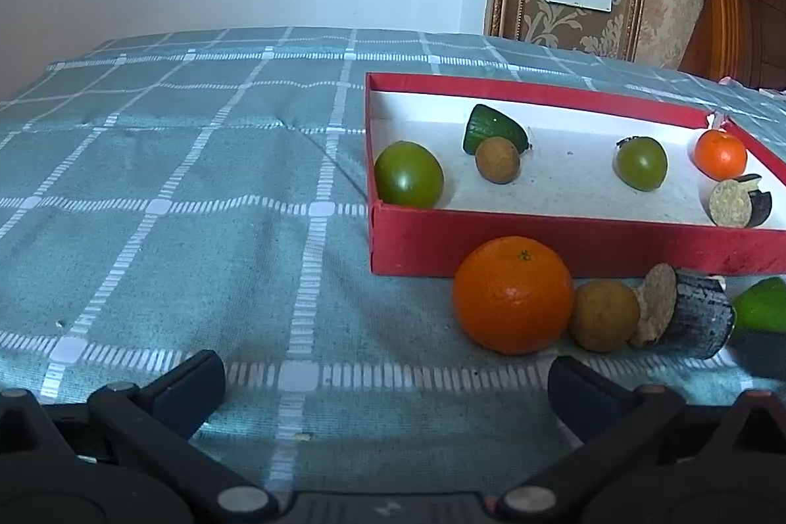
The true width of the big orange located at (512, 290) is 4.3 centimetres.
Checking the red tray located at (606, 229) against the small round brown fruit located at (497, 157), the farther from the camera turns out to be the small round brown fruit.
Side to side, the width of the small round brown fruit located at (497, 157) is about 2.5 centimetres.
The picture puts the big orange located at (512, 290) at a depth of 15.8 centimetres.
